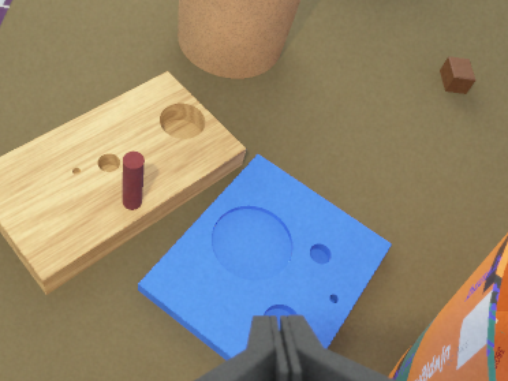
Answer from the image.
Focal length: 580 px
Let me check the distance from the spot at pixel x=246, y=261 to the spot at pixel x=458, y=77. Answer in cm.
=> 25.4 centimeters
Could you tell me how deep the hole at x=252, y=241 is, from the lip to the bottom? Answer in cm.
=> 0.4 centimeters
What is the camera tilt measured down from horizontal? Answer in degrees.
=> 56 degrees
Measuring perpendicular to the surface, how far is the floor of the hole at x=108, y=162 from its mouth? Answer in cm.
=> 1.3 centimeters
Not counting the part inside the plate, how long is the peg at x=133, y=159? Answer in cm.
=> 4.7 centimeters
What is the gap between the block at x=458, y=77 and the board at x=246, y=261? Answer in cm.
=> 17.4 centimeters
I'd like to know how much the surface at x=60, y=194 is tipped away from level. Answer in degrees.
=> 0 degrees
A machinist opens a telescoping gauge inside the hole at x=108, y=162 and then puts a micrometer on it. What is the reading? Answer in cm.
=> 1.5 centimeters
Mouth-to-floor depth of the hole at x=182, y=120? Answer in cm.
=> 1.9 centimeters
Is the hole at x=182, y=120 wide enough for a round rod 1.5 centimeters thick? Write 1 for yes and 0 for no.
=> 1
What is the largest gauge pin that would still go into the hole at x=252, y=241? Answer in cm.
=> 5.4 centimeters
